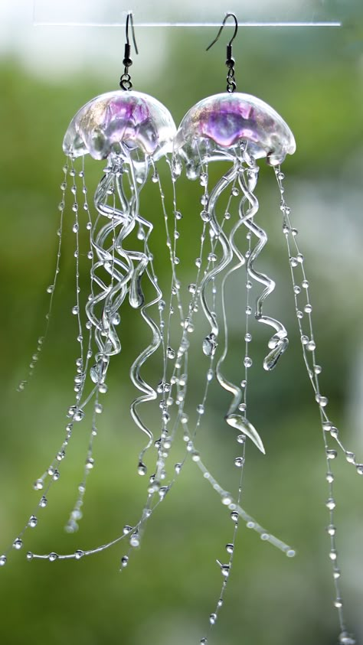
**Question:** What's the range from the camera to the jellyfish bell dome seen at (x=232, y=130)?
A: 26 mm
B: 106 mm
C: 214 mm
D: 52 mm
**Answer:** C

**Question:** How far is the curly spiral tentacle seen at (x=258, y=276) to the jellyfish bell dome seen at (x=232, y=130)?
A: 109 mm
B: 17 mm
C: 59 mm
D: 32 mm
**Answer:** D

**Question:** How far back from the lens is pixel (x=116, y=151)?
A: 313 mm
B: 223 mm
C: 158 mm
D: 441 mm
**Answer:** B

